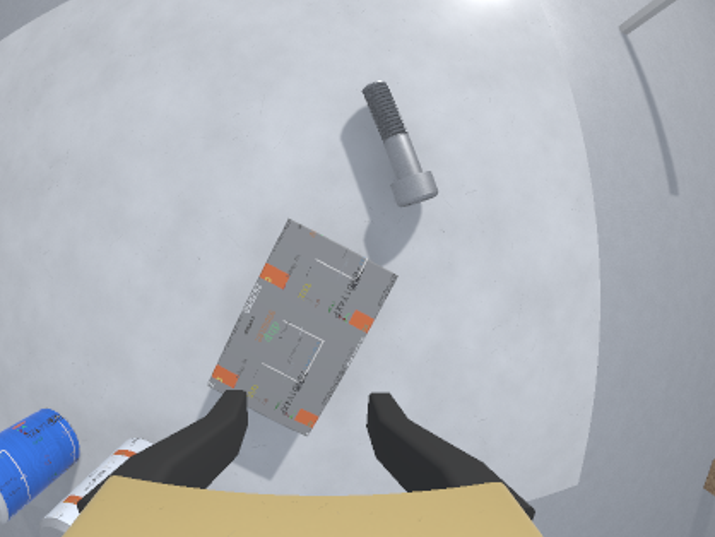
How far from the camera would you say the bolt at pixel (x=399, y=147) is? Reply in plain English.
It's about 241 mm away.

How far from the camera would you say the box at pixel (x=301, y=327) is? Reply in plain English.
It's about 225 mm away.

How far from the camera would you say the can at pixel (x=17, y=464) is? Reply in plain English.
It's about 163 mm away.

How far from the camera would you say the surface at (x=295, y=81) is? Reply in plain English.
It's about 258 mm away.

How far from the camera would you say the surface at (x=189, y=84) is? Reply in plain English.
It's about 251 mm away.

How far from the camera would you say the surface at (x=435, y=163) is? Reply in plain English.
It's about 268 mm away.

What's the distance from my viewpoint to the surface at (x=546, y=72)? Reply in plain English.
I'd say 274 mm.

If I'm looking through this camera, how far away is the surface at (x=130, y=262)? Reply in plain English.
Estimated at 251 mm.

